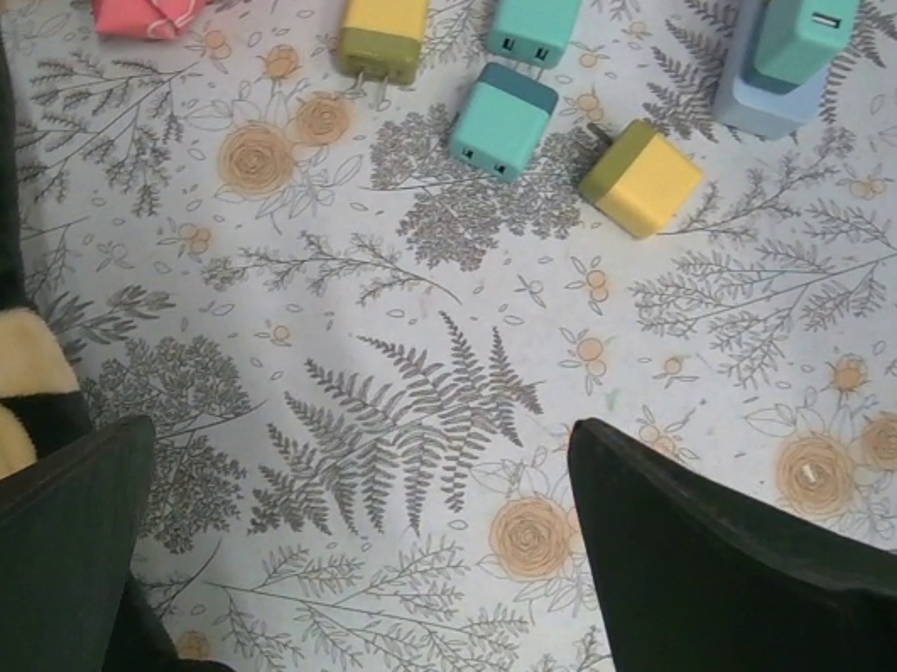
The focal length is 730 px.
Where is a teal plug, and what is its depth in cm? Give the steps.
Location: (810, 16)
Opposite edges: (765, 10), (849, 34)
Size in the image = √((849 − 765)² + (34 − 10)²) = 87 px
Real size ≈ 4.1 cm
Depth = focal length × real size ÷ size in the image = 730 × 4.1 ÷ 87 = 34.4 cm
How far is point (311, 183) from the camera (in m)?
0.38
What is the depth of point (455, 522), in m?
0.36
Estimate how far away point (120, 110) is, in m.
0.38
